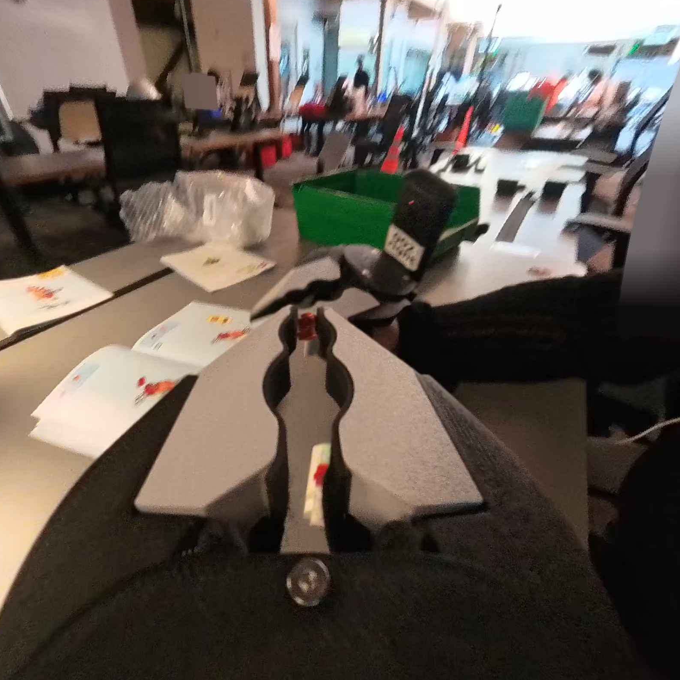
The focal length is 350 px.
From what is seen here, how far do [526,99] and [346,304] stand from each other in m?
4.141

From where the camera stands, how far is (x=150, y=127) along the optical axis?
5.907 ft

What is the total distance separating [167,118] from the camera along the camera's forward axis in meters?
1.849

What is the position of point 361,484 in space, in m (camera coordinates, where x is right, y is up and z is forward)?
(0.004, -0.029, 0.069)

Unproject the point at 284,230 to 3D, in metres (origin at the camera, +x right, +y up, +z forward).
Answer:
(-0.123, 0.232, 0.736)

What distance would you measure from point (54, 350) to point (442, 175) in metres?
1.951

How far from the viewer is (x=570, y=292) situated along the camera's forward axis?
1.195 ft

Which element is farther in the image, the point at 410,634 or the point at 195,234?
the point at 195,234

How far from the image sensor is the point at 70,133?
203.0cm

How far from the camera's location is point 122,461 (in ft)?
0.222

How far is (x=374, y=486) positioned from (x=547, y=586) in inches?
1.16

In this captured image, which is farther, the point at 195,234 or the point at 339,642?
the point at 195,234

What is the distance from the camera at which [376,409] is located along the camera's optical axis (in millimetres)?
86

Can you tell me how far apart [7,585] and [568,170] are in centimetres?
248.7

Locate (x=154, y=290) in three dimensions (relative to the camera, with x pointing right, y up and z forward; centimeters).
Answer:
(-28.5, 7.5, 50.5)

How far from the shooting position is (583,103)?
13.114 ft

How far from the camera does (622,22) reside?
4.459 meters

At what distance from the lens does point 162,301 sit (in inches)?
18.81

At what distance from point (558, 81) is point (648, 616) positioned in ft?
18.070

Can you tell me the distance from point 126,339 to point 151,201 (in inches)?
13.90

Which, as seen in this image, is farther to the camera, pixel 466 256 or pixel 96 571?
pixel 466 256
